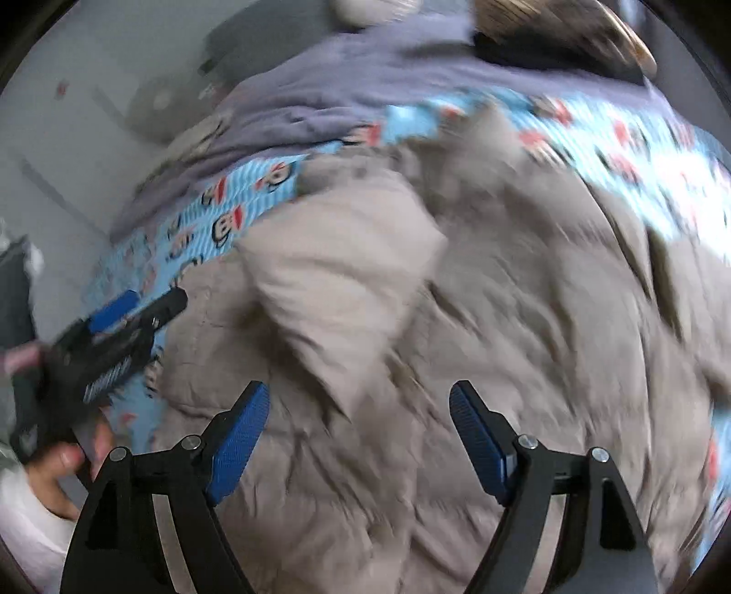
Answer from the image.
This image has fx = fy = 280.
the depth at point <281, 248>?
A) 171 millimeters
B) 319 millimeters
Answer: A
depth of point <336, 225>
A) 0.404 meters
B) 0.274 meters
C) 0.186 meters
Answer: C
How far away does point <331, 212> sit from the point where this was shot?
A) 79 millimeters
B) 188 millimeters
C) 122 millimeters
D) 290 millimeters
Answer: B
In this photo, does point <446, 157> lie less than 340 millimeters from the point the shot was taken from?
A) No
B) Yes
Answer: B
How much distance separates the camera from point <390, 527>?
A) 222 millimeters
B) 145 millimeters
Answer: B
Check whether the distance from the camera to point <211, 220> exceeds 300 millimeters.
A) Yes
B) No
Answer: A
